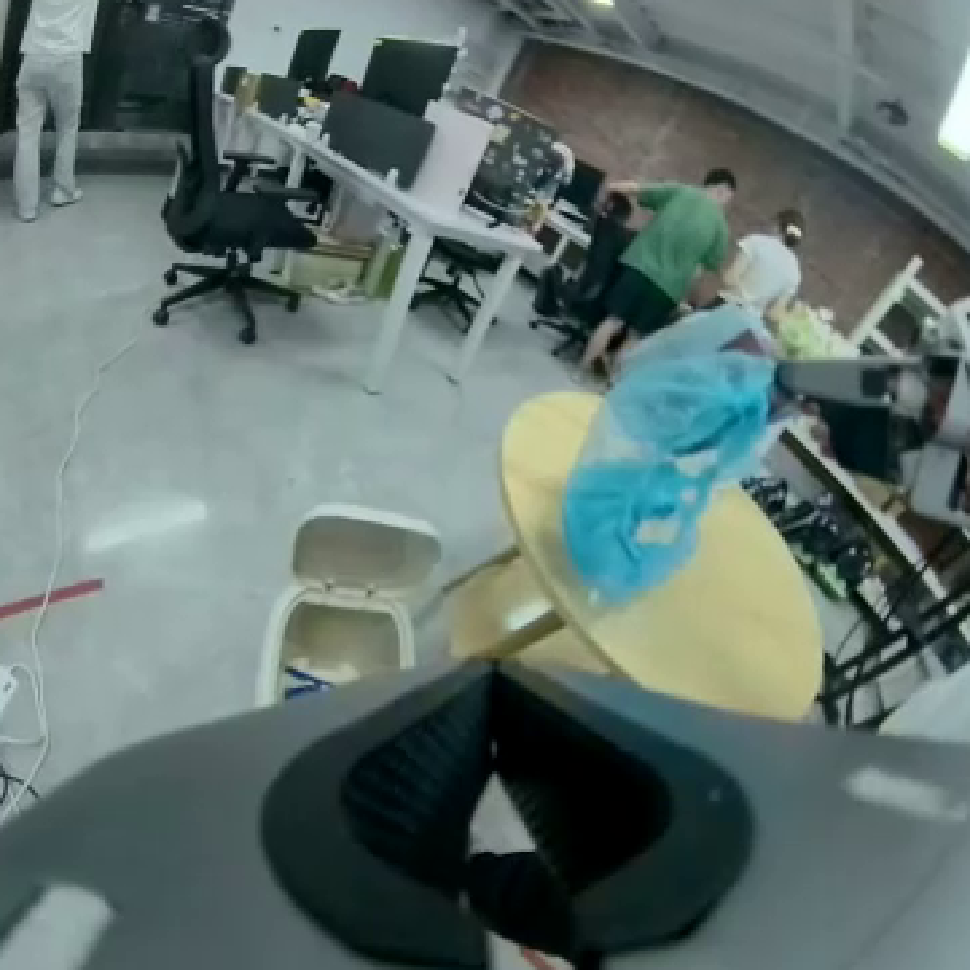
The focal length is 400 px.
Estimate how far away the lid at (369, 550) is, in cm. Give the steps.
True size ≈ 17.9 cm
Opposite edges: (297, 540), (435, 560)
Size in the image = sqrt((435 - 297)^2 + (560 - 540)^2) = 139 px
Distance = focal length * true size / size in the image = 400 * 17.9 / 139 = 51.5 cm
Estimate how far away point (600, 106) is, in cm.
325.2
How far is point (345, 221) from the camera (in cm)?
186.8
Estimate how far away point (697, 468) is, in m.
0.292
